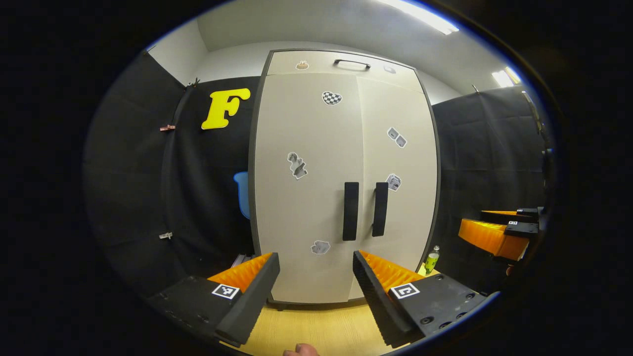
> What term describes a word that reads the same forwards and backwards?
A word that reads the same forwards and backwards is called a palindrome.
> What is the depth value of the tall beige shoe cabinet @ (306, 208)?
~36.8cm
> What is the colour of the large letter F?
Yellow
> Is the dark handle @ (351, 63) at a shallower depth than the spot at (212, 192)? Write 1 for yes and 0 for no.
1
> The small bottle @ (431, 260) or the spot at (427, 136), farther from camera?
the small bottle @ (431, 260)
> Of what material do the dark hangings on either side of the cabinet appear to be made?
Fabric
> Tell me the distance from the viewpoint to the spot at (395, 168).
~36.3cm
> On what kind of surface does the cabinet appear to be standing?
A light wood-coloured surface
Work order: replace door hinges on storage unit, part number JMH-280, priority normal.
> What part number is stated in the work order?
The part number stated in the work order is JMH-280.
